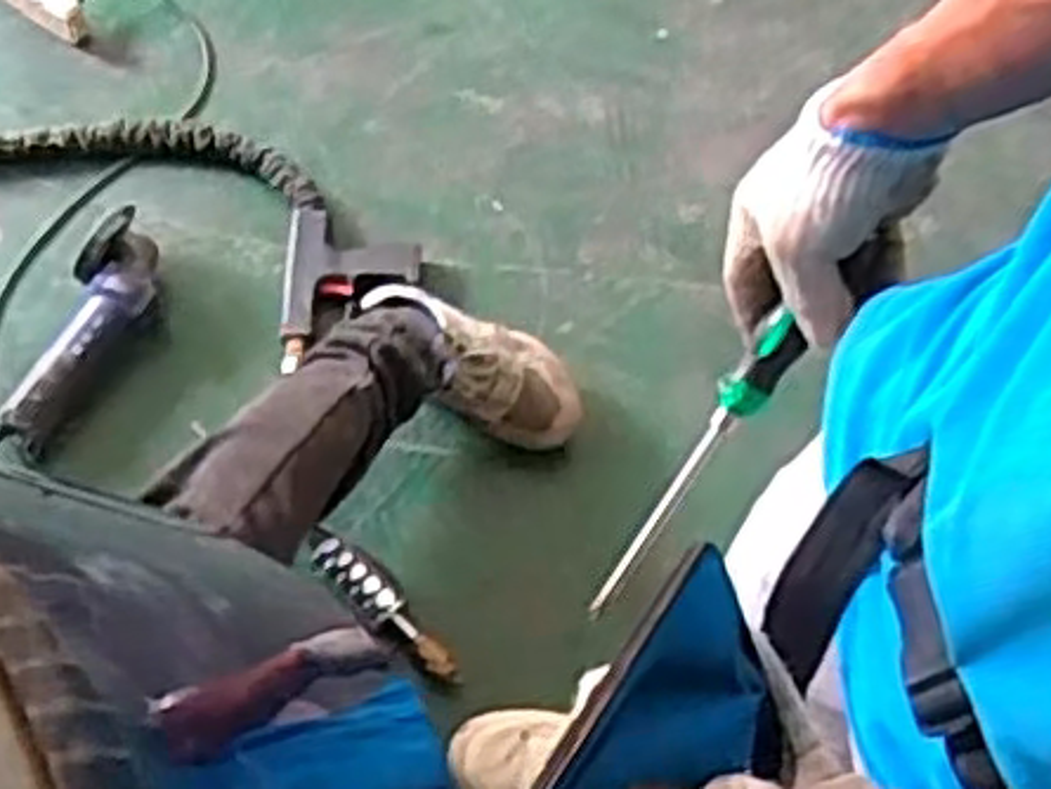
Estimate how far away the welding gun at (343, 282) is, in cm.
159.6
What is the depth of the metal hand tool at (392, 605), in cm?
142.1
